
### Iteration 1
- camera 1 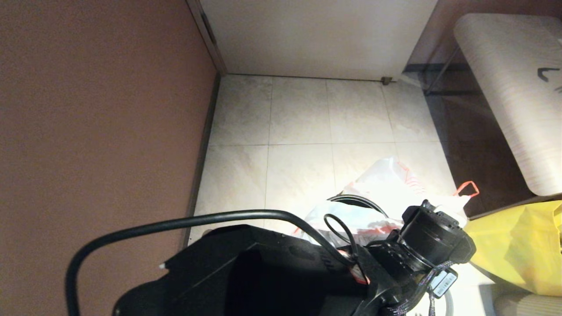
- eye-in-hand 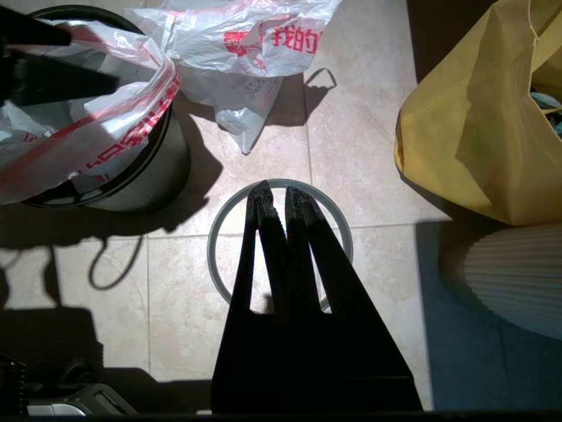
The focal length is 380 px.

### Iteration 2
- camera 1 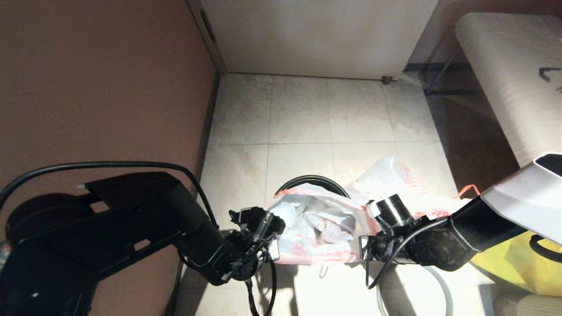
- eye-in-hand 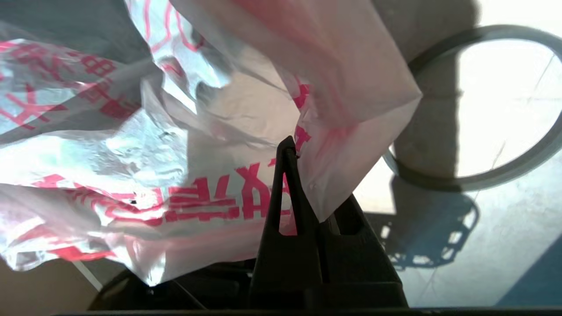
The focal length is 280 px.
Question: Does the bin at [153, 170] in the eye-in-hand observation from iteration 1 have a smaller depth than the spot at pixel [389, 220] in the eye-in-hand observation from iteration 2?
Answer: Yep

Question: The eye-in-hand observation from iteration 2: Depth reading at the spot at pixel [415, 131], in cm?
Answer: Approximately 43.7cm

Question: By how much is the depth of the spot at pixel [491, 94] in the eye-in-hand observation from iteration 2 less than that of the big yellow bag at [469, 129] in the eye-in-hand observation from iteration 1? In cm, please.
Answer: 15.2cm

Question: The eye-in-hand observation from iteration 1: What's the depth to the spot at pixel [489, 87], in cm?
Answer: Approximately 46.4cm

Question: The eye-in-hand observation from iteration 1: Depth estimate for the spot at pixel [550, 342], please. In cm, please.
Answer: Approximately 63.3cm

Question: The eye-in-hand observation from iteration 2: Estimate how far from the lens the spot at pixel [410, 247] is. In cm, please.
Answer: Approximately 56.9cm

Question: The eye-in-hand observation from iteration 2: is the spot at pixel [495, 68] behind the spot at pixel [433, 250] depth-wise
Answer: Nope

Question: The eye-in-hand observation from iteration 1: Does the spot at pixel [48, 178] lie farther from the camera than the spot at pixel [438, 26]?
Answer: Nope

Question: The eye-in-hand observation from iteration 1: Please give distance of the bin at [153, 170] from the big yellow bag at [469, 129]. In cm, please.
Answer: Approximately 41.7cm

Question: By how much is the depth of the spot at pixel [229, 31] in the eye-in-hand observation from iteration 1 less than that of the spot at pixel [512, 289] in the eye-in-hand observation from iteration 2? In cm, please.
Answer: 14.2cm

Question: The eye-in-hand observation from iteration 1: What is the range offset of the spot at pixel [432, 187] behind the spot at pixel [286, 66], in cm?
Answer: Approximately 18.3cm

